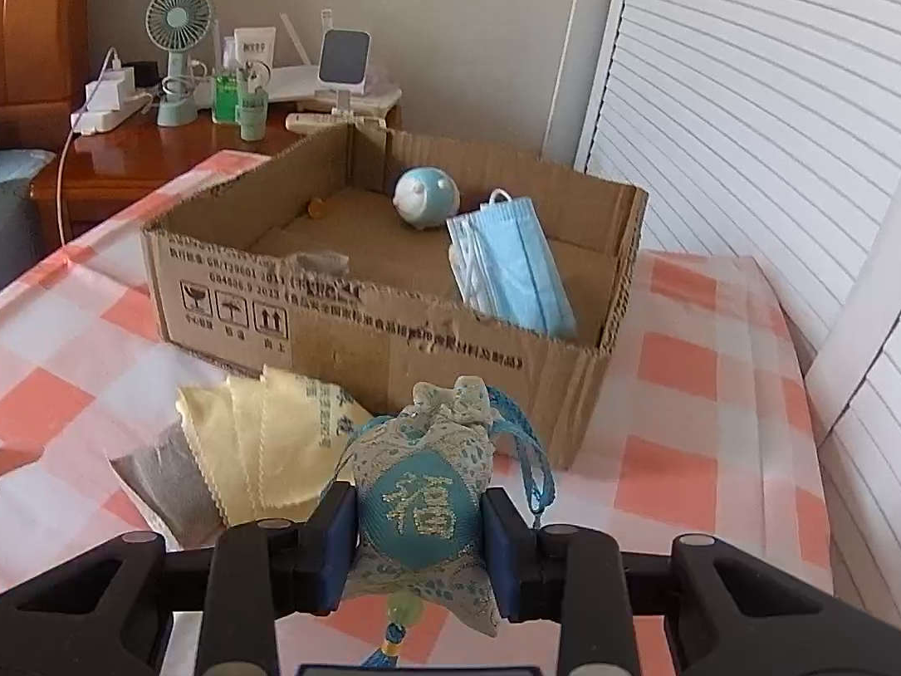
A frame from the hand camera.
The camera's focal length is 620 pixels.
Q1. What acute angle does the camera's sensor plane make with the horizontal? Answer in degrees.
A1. 53

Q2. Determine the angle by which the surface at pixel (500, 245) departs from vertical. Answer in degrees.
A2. 17

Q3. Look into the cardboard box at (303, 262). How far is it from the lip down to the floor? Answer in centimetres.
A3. 6

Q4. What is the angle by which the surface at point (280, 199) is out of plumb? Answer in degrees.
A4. 3

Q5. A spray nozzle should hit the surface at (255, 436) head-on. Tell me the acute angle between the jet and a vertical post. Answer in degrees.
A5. 13

